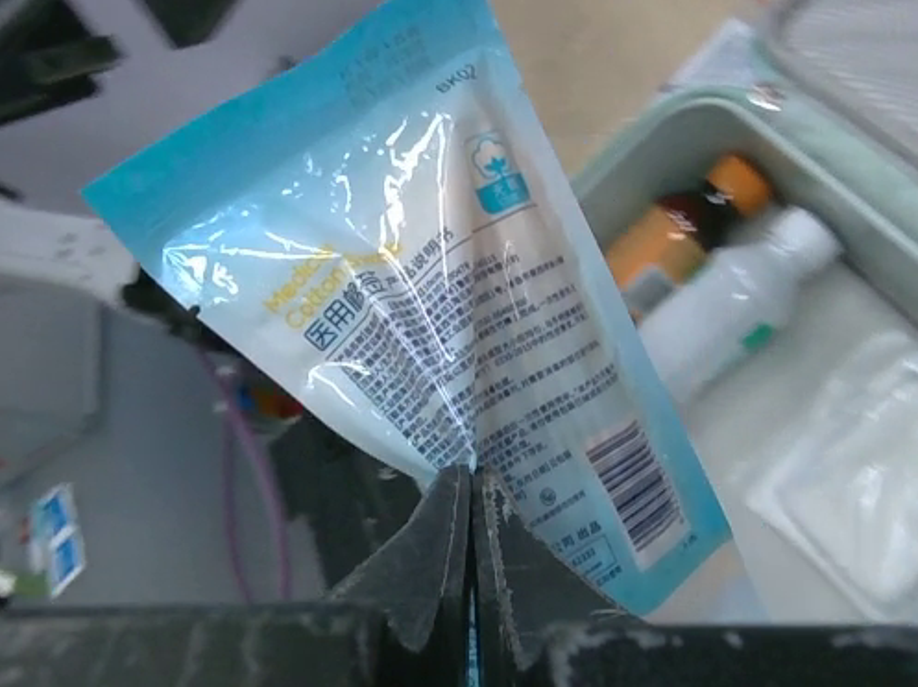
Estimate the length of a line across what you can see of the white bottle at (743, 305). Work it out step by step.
Physical span: about 4.4 cm
Edges: (707, 263), (770, 336)
Apparent span = sqrt((770 - 707)^2 + (336 - 263)^2) = 96 px
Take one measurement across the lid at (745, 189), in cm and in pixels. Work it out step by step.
Physical span: about 3.1 cm
Edges: (718, 162), (764, 207)
Apparent span = sqrt((764 - 718)^2 + (207 - 162)^2) = 64 px
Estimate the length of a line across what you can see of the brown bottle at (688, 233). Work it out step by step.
Physical span: about 3.6 cm
Edges: (657, 201), (706, 253)
Apparent span = sqrt((706 - 657)^2 + (253 - 201)^2) = 71 px
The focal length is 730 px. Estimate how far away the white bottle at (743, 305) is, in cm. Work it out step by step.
Depth = focal length * physical span / apparent span = 730 * 4.4 / 96 = 33.5 cm
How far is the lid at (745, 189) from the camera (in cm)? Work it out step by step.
Depth = focal length * physical span / apparent span = 730 * 3.1 / 64 = 35.4 cm
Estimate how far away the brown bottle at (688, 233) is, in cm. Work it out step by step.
Depth = focal length * physical span / apparent span = 730 * 3.6 / 71 = 37.0 cm
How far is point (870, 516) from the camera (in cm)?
29.3
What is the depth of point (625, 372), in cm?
16.6
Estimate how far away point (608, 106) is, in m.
0.448
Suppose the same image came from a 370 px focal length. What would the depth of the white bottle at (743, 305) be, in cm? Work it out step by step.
Depth = focal length * physical span / apparent span = 370 * 4.4 / 96 = 17.0 cm
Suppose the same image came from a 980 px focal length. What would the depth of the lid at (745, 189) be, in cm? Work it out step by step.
Depth = focal length * physical span / apparent span = 980 * 3.1 / 64 = 47.5 cm
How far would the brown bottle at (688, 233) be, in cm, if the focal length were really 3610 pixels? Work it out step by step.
Depth = focal length * physical span / apparent span = 3610 * 3.6 / 71 = 183.0 cm
